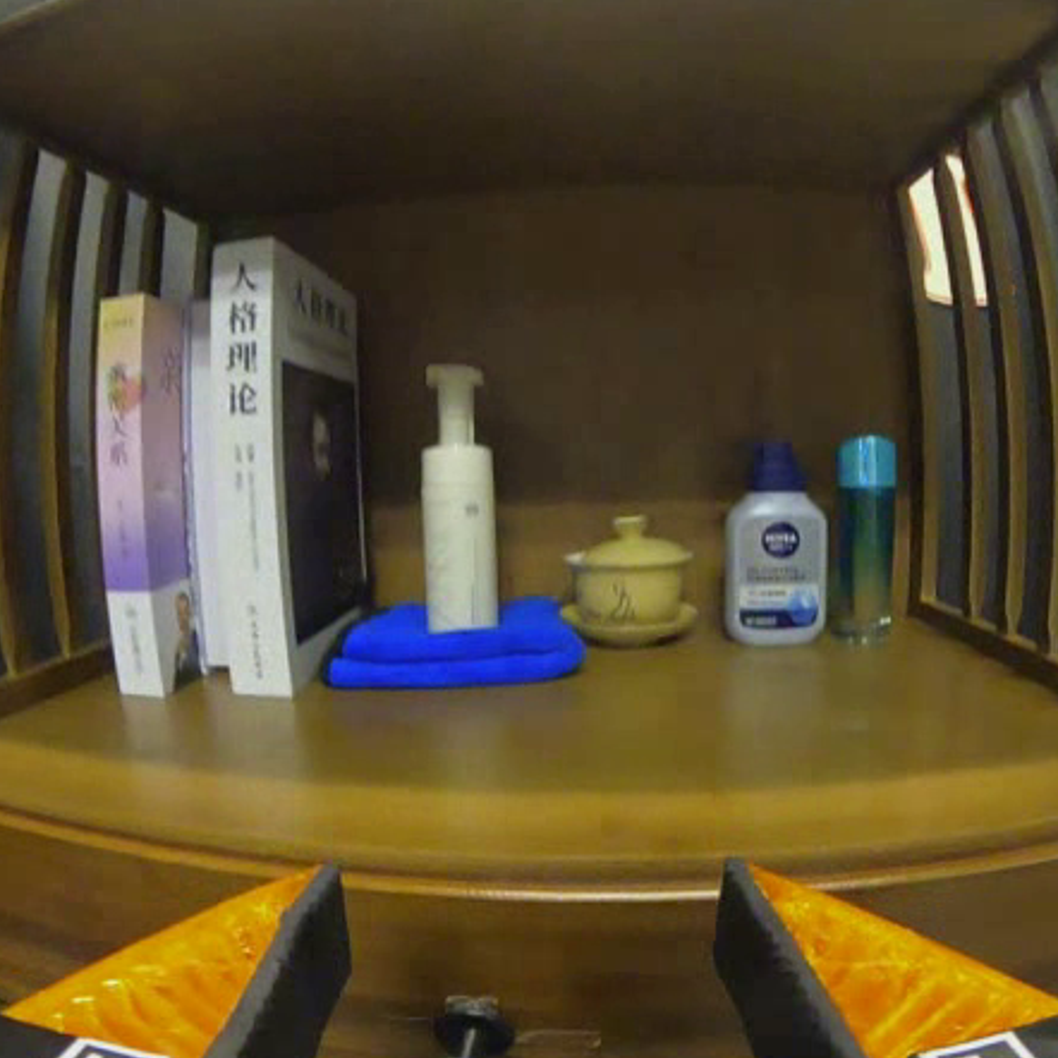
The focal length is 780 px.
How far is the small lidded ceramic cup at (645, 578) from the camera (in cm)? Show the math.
Physical span ~ 7.0 cm
Endpoints: (571, 584), (688, 575)
Apparent span = sqrt((688 - 571)**2 + (584 - 575)**2) = 117 px
Depth = focal length * physical span / apparent span = 780 * 7.0 / 117 = 46.7 cm
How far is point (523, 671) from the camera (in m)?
0.394
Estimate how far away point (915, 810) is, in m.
0.226
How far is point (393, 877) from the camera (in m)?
0.211
